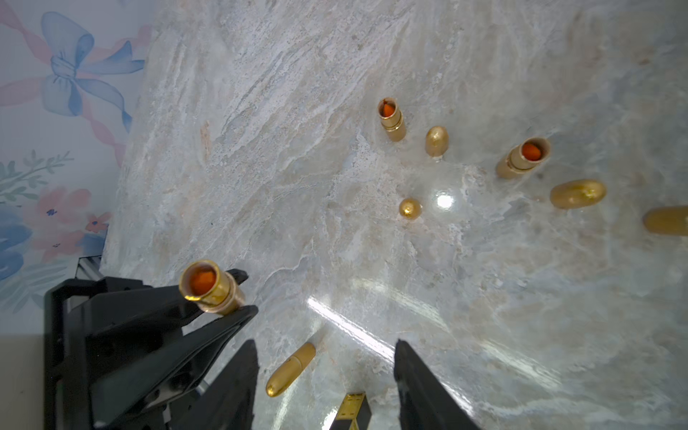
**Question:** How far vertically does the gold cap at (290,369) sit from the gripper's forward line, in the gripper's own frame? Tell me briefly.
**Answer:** Target offset 144 millimeters down.

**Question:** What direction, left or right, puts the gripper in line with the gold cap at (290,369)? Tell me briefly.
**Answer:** Hmm, left.

